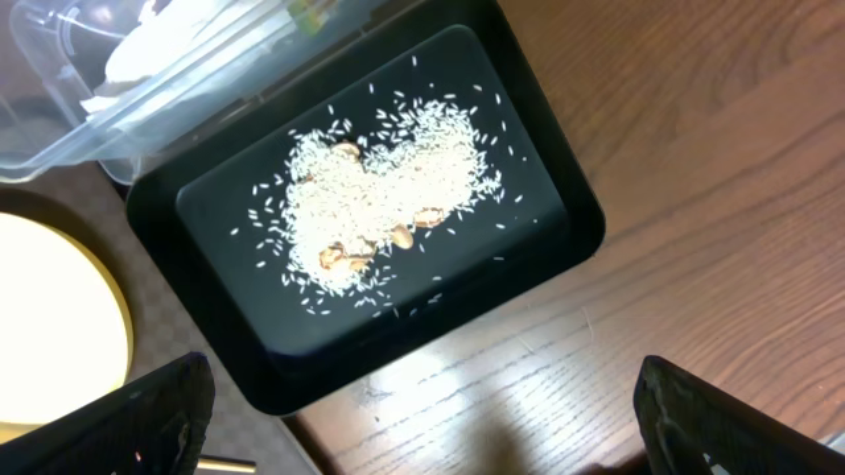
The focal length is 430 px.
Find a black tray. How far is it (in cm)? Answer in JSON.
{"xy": [292, 351], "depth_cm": 33.1}
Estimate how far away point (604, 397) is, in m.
0.334
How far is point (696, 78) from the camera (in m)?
0.292
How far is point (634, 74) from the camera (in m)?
0.293
